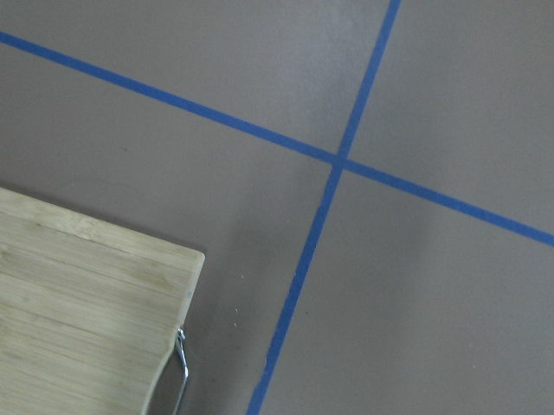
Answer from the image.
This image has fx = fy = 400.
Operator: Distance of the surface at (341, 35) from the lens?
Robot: 0.436 m
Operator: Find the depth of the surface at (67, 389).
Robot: 0.319 m
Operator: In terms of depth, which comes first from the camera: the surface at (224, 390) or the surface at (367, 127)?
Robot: the surface at (224, 390)
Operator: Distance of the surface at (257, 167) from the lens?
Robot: 0.396 m
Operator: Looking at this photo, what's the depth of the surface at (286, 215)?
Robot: 0.385 m
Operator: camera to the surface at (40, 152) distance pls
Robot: 0.392 m
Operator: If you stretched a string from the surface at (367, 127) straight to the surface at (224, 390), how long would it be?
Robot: 0.285 m
